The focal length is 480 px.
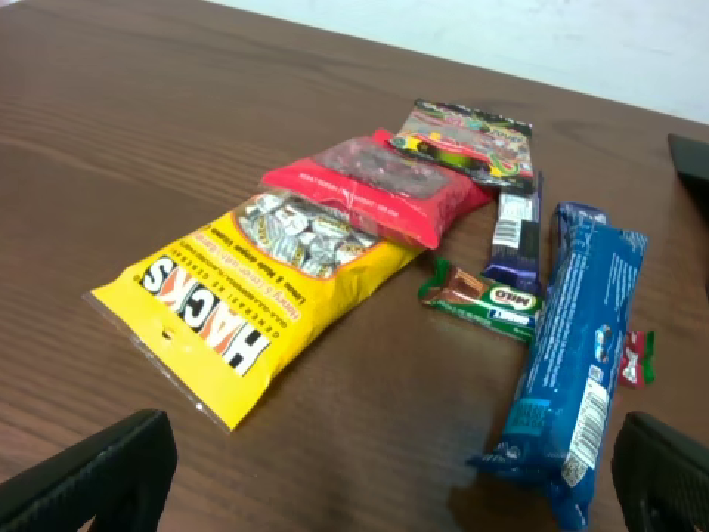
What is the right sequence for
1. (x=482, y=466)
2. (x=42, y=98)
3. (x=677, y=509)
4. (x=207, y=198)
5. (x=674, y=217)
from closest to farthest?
1. (x=677, y=509)
2. (x=482, y=466)
3. (x=207, y=198)
4. (x=674, y=217)
5. (x=42, y=98)

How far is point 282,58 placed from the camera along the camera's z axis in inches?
20.48

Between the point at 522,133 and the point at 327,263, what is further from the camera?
the point at 522,133

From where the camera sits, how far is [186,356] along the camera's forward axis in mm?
243

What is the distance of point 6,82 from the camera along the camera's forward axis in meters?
0.432

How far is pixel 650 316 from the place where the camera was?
12.04 inches

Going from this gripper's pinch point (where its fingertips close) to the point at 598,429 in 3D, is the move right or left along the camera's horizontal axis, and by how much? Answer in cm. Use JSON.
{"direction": "right", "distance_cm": 10.0}

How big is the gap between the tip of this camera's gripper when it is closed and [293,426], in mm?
152

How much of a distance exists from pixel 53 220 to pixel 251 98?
20.9 cm

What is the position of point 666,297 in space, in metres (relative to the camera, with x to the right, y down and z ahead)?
(0.219, 0.022, 0.319)

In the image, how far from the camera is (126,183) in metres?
0.352

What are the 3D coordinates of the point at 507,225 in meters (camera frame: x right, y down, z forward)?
(0.106, -0.028, 0.326)

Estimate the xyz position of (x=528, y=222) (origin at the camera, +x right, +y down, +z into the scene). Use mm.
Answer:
(122, -31, 329)

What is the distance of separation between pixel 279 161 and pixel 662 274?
11.95 inches

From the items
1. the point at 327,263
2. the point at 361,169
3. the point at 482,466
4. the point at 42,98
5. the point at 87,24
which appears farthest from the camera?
the point at 87,24

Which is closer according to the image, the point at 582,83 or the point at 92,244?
the point at 92,244

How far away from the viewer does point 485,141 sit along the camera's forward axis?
15.67 inches

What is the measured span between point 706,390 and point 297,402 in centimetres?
23.9

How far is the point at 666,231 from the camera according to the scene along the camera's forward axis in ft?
1.221

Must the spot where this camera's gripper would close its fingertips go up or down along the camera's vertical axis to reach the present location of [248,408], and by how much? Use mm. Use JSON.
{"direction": "down", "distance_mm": 33}

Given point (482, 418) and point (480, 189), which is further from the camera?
point (480, 189)

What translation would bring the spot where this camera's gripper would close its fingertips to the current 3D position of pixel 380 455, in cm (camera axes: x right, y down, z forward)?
(0.6, 5.7, 13.4)

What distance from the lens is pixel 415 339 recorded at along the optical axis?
0.278 meters

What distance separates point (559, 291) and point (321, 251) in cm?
13.1

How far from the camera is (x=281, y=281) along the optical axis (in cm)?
26.0

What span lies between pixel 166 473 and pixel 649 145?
530mm

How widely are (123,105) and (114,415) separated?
0.965 feet
